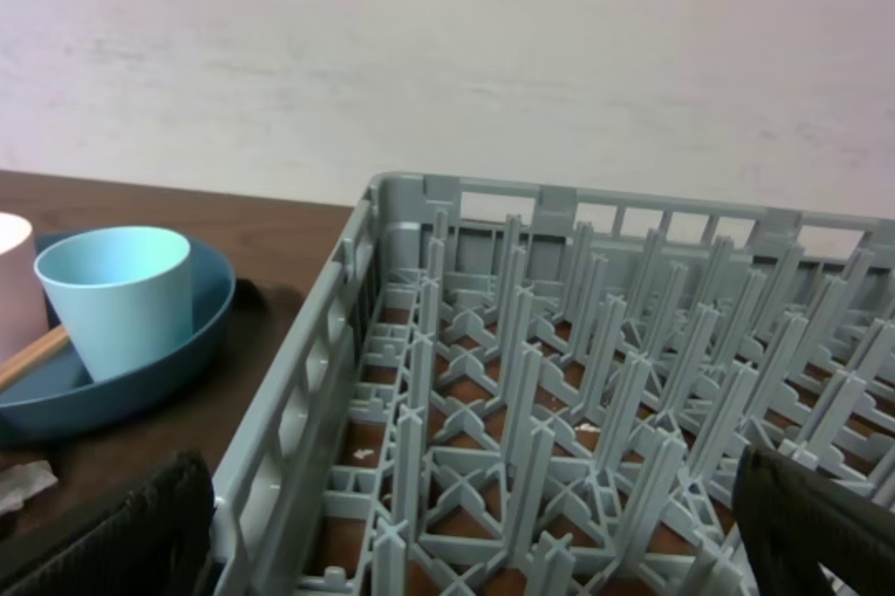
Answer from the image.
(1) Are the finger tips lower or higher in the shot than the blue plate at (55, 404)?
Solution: lower
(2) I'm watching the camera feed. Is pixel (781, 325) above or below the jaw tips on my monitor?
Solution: above
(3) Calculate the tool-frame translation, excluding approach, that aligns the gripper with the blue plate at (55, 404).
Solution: 20.0 cm to the left and 8.6 cm down
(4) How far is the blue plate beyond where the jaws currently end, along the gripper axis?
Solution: 14.2 cm
